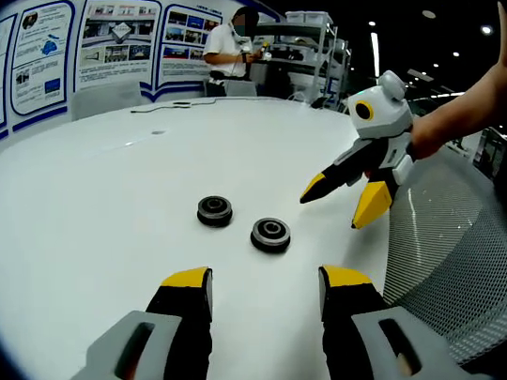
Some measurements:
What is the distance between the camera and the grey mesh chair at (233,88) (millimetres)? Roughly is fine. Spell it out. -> One thousand six hundred thirty-two millimetres
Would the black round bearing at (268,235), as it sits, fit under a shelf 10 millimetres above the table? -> No
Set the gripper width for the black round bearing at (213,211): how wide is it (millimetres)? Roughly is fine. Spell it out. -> Forty-two millimetres
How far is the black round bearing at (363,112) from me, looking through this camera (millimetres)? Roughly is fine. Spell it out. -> Two hundred thirteen millimetres
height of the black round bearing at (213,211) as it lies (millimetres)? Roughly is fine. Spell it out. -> Twenty-one millimetres
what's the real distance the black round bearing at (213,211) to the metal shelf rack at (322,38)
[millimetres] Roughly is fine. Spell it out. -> Two thousand four hundred ninety-eight millimetres
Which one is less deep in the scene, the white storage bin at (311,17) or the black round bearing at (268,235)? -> The black round bearing
